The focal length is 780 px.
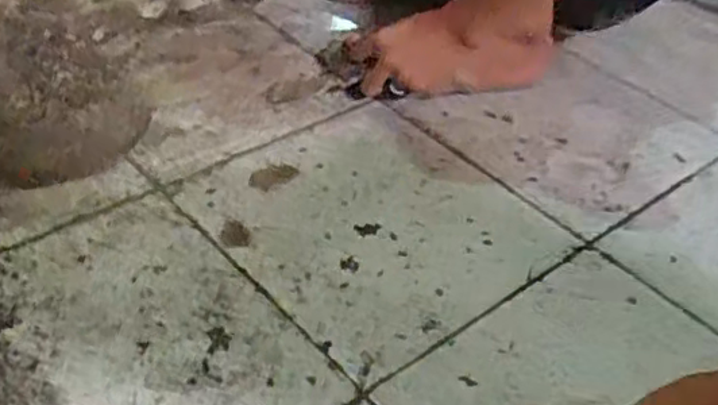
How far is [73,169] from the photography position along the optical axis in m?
0.75

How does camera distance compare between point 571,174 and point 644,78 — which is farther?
point 644,78

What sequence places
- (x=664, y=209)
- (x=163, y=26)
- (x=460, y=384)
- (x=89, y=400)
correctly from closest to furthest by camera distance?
(x=89, y=400) < (x=460, y=384) < (x=664, y=209) < (x=163, y=26)

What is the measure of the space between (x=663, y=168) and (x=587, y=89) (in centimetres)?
14.6

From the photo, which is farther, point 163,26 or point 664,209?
point 163,26

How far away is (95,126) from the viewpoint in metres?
0.78

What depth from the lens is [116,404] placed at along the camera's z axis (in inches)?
22.07

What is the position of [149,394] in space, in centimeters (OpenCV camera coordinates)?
(-15.7, 14.4, 57.2)

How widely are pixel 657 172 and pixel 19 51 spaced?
72.0cm

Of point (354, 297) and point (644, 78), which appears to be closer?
point (354, 297)

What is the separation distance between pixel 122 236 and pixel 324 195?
202 mm

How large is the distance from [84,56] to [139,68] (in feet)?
0.23

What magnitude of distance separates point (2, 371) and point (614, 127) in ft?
2.30

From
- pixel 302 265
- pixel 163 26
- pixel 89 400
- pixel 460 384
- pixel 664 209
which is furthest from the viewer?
pixel 163 26

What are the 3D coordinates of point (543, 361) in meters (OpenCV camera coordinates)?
(0.151, 0.131, 0.662)

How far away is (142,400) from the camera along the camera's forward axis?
0.57 m

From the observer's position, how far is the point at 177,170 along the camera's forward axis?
2.551ft

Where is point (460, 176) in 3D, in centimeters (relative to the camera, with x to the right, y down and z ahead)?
(10.5, -2.7, 83.2)

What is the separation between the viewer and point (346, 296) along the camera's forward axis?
0.68 m

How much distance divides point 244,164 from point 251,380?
0.27 metres

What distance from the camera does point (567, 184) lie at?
2.776ft

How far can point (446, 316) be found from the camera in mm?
677

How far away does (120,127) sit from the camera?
79.0 centimetres
